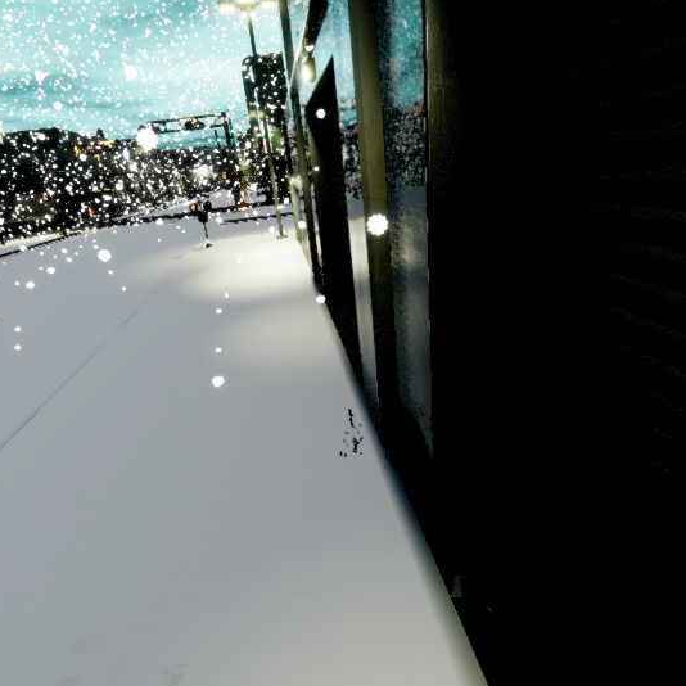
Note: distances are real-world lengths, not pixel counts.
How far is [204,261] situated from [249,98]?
3986 cm

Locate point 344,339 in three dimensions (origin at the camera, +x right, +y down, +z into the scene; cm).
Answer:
(2, -7, 805)

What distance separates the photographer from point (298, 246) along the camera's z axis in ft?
58.5

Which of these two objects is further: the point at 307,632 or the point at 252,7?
the point at 252,7

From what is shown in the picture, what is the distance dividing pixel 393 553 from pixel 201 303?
29.7 feet

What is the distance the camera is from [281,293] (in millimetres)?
11073

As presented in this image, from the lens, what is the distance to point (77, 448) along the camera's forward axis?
5242mm

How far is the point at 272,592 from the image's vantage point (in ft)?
10.7

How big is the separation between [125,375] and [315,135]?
22.5 ft

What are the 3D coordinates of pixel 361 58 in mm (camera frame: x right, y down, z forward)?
(146, -2291, 3219)

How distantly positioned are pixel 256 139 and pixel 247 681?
54.3m

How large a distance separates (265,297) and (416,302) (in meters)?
8.08

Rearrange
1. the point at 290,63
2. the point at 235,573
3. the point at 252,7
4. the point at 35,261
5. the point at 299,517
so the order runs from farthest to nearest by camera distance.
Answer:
1. the point at 35,261
2. the point at 252,7
3. the point at 290,63
4. the point at 299,517
5. the point at 235,573

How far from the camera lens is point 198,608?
10.4ft

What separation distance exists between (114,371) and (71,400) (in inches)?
38.5

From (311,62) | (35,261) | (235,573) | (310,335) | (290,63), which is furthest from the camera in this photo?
(35,261)

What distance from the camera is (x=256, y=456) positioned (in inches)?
188

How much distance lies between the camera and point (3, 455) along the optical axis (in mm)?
5264

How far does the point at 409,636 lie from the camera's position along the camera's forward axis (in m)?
2.90

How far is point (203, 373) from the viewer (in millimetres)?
6973

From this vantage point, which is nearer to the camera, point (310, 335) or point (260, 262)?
point (310, 335)

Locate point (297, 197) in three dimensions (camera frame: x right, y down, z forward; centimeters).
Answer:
(-207, -656, 1809)

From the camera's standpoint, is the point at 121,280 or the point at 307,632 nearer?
the point at 307,632
